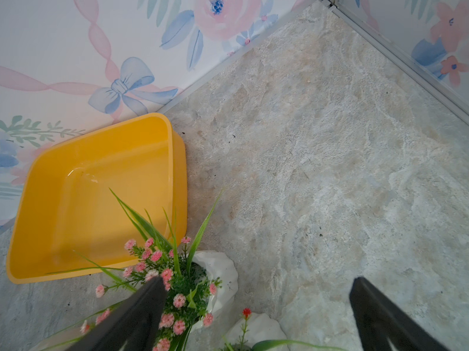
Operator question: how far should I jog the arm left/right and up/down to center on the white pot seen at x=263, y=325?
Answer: Right by 3 millimeters and down by 198 millimeters.
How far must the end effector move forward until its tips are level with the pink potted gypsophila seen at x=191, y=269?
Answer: 117 millimeters.
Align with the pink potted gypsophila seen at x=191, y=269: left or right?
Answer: Left.
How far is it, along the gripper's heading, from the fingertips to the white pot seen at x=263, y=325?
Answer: 90 millimeters.
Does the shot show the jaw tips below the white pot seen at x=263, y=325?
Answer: No.
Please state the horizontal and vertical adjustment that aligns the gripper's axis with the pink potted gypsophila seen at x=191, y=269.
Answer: Left by 92 millimeters and down by 131 millimeters.
